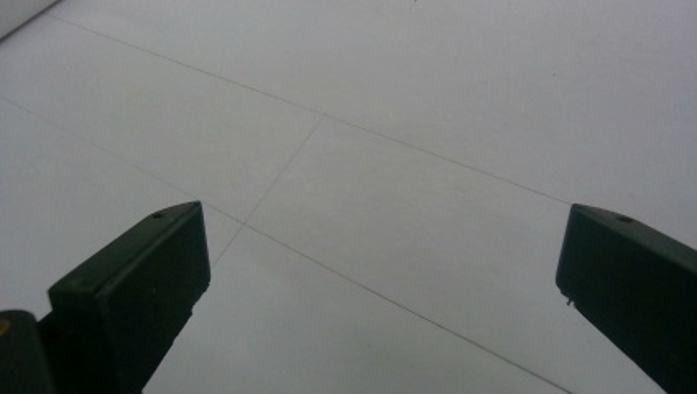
[request] Tell me if the surface at 466,132 is nearer to the camera than 10cm. Write 1 for yes and 0 for no.
[reply] 0
[request] I want to know how far the surface at 86,20 is from the camera. I need it in centimeters. Round it. Just the number.
[reply] 33
[request] What's the range from the camera to the surface at 327,76 (centimeters)? Round it. Just the number.
[reply] 27
[request] What's the camera's distance to the surface at 329,76 (centimeters)? Round it. Just the number.
[reply] 27
[request] Judging from the image, how far is the surface at 327,76 from the surface at 474,209 (centimeters)? Round it. Just the number.
[reply] 14
[request] Estimate the real-world distance between the surface at 329,76 and the surface at 158,311. I need it in centimeters. Round it. Just the number.
[reply] 23
